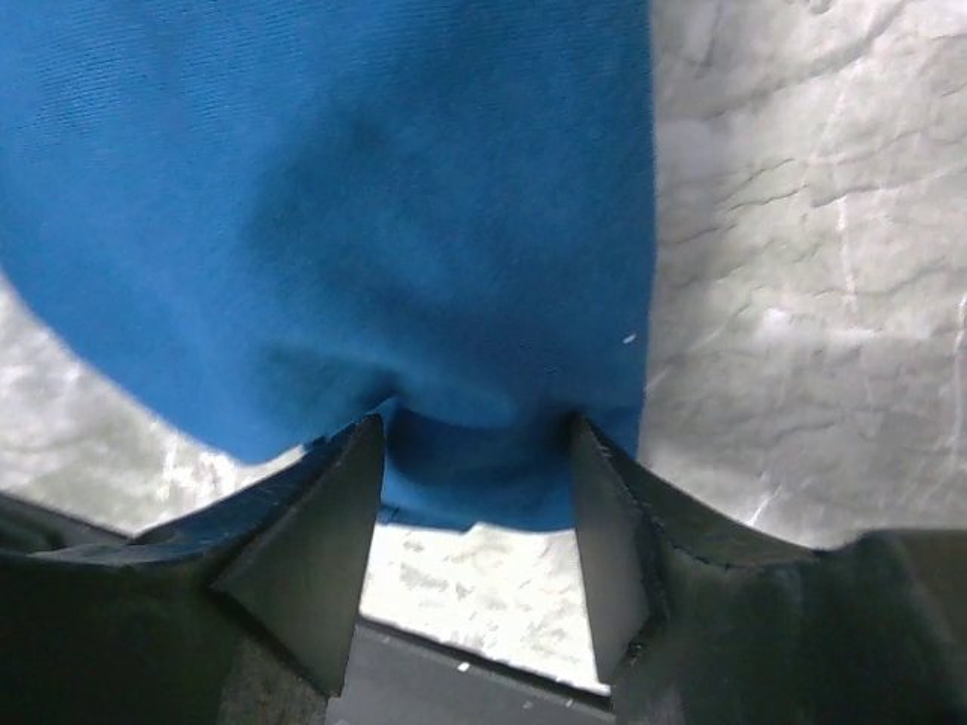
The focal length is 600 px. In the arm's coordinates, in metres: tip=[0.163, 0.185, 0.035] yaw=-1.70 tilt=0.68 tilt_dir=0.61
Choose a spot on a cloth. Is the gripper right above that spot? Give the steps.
Cloth: at (299, 218)
Going straight down, the gripper lands at: (474, 432)
Gap right in the picture ~ -0.023 m
Gap up in the picture ~ 0.055 m
Picture right, in the arm's axes = (cos(yaw), sin(yaw)) = (cos(-1.70), sin(-1.70)) = (-0.129, -0.992)
Picture up, in the arm's axes = (-sin(yaw), cos(yaw)) = (0.992, -0.129)
Move = gap right * picture right + gap up * picture up = -0.023 * (-0.129, -0.992) + 0.055 * (0.992, -0.129) = (0.058, 0.016) m
Goal = tip + move = (0.163, 0.185) + (0.058, 0.016) = (0.221, 0.201) m
Length of the move = sqrt(0.058**2 + 0.016**2) = 0.060 m
Lined up (within 0.02 m)? 0.060 >= 0.02, so no
